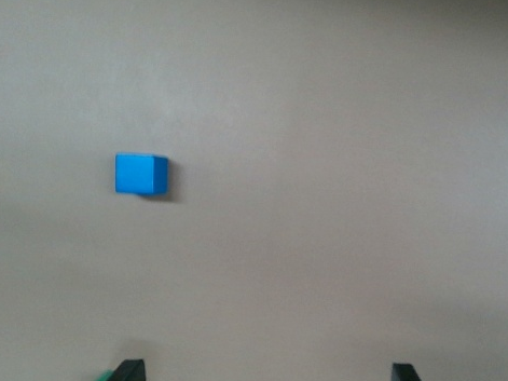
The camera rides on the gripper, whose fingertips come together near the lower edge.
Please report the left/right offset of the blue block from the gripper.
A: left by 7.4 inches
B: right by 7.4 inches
A
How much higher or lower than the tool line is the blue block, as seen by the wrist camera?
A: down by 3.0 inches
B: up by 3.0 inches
B
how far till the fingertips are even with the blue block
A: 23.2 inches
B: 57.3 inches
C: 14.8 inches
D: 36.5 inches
C
